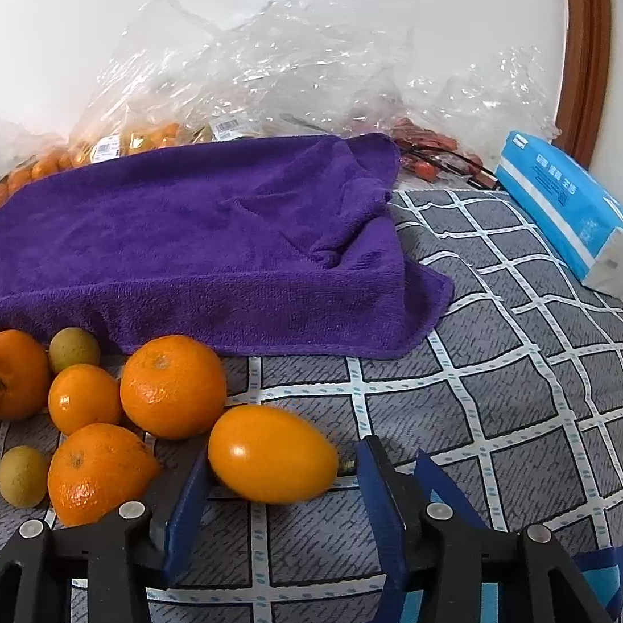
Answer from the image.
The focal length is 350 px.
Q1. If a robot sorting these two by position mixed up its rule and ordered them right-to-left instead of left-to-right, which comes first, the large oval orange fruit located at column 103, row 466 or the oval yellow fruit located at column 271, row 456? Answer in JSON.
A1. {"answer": "the oval yellow fruit"}

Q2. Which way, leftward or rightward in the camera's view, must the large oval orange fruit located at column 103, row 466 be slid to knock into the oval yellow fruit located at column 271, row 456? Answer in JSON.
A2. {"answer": "rightward"}

